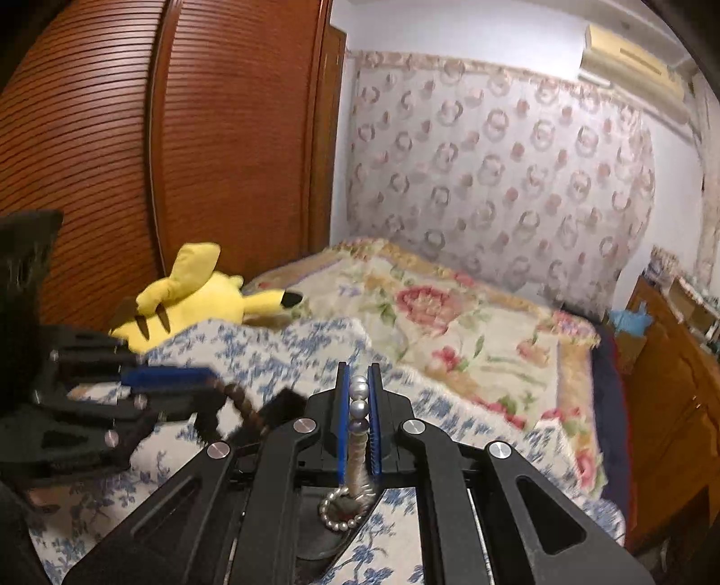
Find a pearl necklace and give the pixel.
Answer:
(356,473)

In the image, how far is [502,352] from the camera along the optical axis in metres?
0.833

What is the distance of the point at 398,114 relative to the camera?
5.457 feet

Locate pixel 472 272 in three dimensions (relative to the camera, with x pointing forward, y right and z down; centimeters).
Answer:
(191.3, 83.9, -23.4)

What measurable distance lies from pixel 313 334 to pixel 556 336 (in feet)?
3.058

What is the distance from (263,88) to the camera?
75.0cm

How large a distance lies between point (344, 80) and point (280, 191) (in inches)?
56.32

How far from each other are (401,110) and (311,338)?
180.5 cm

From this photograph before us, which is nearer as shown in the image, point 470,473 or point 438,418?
point 470,473

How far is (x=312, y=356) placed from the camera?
2.157 feet

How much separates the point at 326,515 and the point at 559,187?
197.9 cm

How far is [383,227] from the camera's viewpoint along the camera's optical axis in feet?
7.016

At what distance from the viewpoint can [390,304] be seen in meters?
1.022

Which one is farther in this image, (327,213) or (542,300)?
(327,213)

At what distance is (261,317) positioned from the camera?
0.760m

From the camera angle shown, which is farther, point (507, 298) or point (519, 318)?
point (507, 298)

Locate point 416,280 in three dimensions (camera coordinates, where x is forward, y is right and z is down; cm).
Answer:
(121.4, 25.5, -10.5)

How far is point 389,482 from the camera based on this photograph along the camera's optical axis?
67 millimetres
